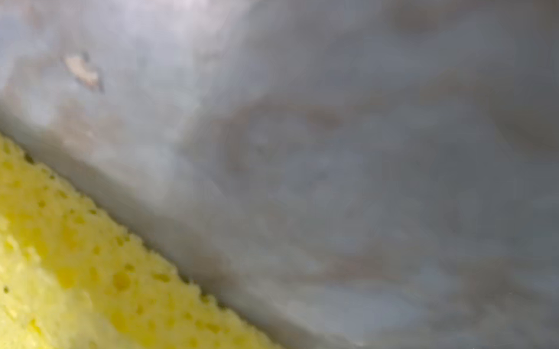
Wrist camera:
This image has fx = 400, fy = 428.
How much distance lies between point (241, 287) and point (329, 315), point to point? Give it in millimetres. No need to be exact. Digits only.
15

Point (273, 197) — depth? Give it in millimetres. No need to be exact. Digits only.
56

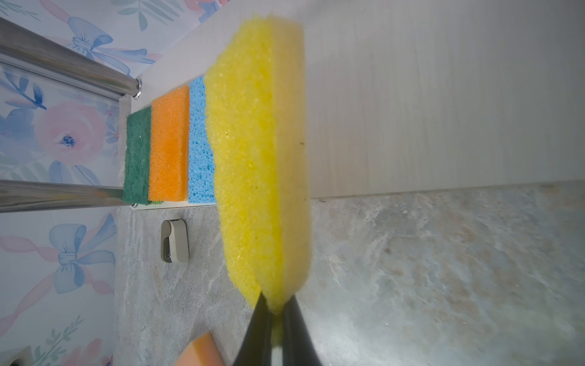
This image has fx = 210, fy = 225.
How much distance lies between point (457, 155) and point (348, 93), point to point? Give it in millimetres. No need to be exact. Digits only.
72

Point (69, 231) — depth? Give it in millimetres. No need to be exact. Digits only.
474

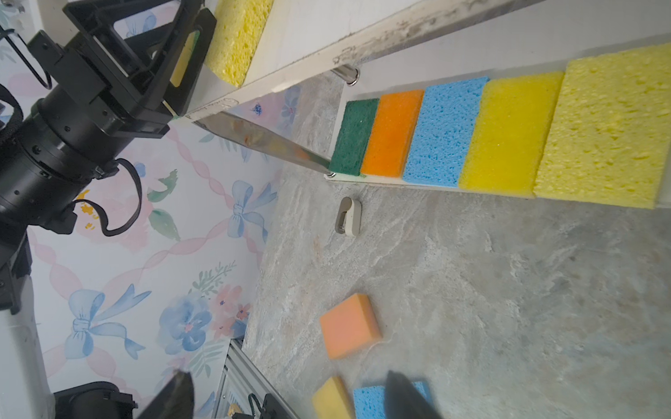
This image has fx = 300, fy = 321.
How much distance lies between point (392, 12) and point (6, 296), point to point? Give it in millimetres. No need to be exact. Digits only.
315

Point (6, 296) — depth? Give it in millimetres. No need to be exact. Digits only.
195

